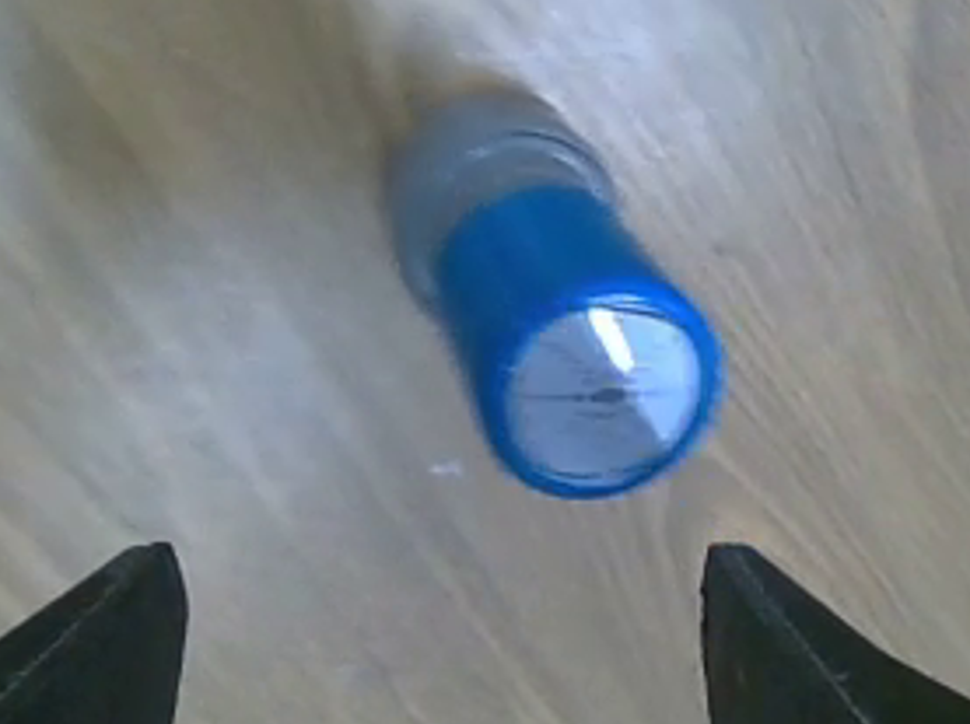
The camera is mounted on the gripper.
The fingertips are 3 in off the table.
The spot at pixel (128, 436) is 0 in above the table.
